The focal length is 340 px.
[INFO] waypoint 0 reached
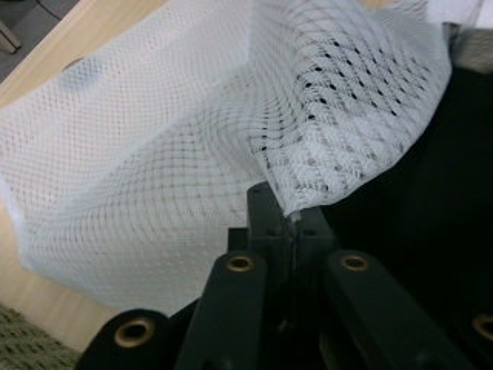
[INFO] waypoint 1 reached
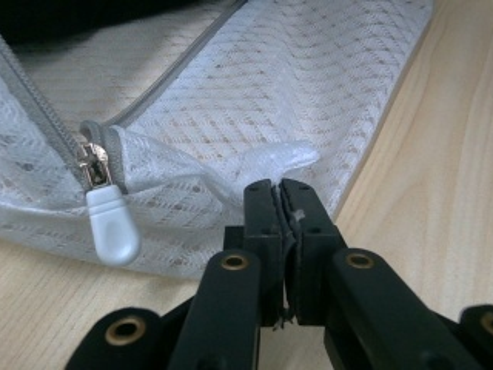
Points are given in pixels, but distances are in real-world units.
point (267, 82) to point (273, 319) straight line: 86 mm
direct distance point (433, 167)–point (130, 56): 136 mm
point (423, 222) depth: 116 mm
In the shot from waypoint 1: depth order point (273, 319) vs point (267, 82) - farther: Point (267, 82)
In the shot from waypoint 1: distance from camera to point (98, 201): 78 mm
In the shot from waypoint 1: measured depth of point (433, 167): 126 mm
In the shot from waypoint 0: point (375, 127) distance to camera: 102 mm
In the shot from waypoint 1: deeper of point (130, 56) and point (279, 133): Point (130, 56)
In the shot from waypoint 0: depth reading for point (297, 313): 76 mm
